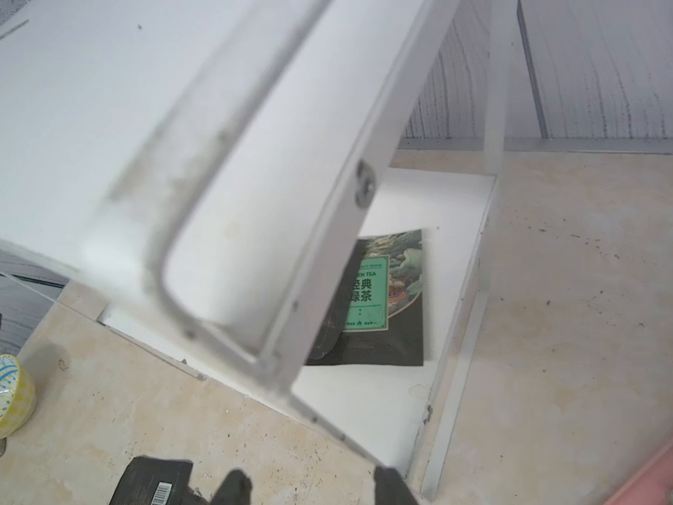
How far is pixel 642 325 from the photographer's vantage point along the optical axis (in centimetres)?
33.7

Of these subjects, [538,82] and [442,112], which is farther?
[442,112]

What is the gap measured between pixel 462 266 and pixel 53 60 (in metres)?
0.23

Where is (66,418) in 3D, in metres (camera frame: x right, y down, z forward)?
(-0.372, 0.213, 0.471)

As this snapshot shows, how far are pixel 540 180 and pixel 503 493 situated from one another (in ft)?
1.03

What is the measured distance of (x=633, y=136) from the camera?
0.45 m

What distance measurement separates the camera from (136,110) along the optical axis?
0.310 feet

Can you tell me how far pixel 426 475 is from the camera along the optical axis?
32.1cm

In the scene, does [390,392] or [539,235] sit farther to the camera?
[539,235]

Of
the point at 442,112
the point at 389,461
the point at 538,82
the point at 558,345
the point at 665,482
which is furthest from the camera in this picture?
the point at 442,112

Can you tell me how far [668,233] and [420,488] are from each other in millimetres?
327

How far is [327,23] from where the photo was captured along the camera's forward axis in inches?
3.51

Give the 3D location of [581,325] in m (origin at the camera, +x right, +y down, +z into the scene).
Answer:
(0.225, 0.064, 0.350)

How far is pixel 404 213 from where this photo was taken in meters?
0.27

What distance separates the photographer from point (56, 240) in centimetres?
7.8

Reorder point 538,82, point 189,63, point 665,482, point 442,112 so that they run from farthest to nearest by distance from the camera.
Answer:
point 442,112 > point 538,82 > point 665,482 > point 189,63

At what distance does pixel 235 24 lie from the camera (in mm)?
99

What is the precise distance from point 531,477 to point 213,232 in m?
0.34

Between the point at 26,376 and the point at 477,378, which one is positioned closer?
the point at 477,378

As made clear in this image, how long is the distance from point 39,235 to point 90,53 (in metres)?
0.08

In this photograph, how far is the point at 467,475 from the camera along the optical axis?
313mm

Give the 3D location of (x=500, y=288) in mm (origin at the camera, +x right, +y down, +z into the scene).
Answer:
(168, 36, 391)

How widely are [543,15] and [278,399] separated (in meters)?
0.48
